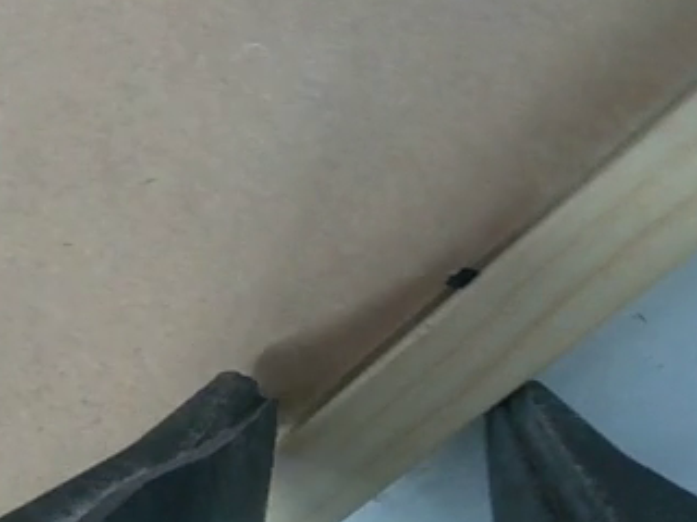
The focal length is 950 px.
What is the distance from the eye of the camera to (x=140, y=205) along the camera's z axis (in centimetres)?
15.5

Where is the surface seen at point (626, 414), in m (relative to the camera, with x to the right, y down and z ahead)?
(0.043, 0.023, 0.142)

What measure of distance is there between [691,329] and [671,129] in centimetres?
3.3

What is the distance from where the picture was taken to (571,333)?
0.424 ft

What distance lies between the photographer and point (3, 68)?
0.15 m

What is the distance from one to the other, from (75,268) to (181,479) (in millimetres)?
74

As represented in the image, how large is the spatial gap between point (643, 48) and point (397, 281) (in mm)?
49

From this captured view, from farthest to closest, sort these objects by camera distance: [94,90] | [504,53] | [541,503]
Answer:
[94,90]
[504,53]
[541,503]

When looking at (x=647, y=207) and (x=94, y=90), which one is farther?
(x=94, y=90)

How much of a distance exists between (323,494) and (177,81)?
0.07m

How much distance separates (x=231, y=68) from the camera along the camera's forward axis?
0.466 feet

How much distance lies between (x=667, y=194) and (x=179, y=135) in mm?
74

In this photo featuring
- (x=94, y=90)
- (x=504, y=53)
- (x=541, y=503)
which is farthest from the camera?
(x=94, y=90)

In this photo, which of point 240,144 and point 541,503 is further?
point 240,144

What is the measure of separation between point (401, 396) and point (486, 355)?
0.050 ft

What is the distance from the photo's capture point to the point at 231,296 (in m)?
0.15

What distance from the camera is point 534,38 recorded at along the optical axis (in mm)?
128

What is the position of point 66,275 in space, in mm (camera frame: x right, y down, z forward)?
(-48, 2, 164)

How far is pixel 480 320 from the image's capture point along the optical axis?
0.13 meters

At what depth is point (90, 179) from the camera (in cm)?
15.6

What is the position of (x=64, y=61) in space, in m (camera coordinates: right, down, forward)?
(-0.044, -0.031, 0.151)

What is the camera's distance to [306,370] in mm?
154

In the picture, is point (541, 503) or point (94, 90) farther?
point (94, 90)
